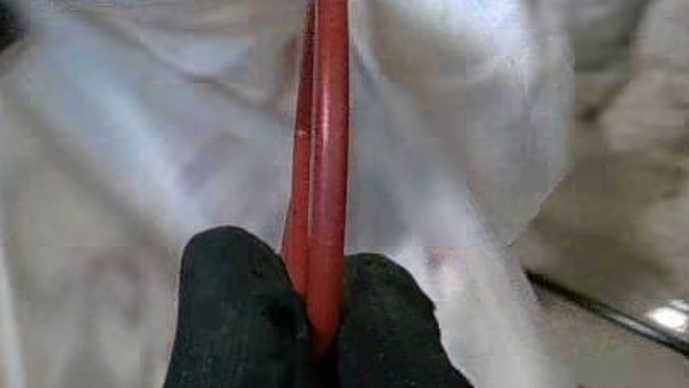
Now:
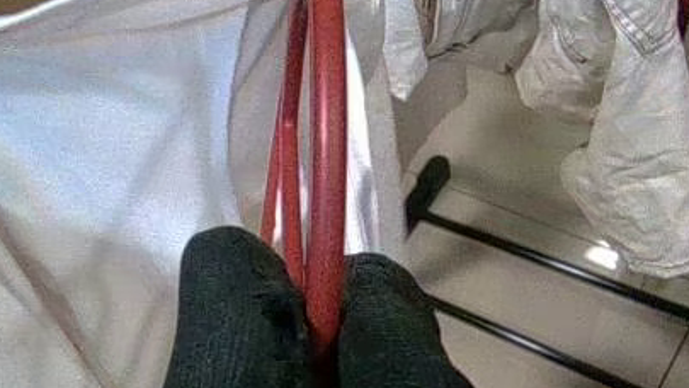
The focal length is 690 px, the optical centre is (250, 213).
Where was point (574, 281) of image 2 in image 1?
[646, 342]
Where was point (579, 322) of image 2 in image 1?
[646, 384]
